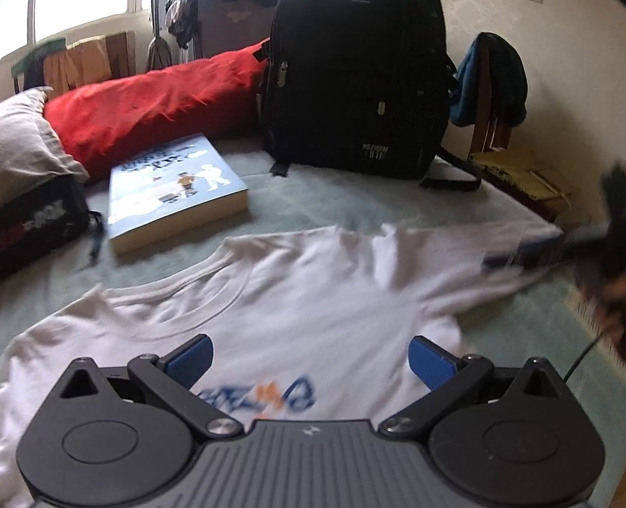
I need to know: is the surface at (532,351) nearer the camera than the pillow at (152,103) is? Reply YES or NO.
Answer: YES
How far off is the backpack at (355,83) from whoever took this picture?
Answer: 431 millimeters
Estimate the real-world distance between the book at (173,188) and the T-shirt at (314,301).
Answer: 259 millimeters
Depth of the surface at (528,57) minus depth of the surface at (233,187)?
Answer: 523 millimeters
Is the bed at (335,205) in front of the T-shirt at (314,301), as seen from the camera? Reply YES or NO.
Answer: NO
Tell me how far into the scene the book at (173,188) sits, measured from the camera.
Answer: 374 millimeters
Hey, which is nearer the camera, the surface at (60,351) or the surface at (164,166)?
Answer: the surface at (60,351)
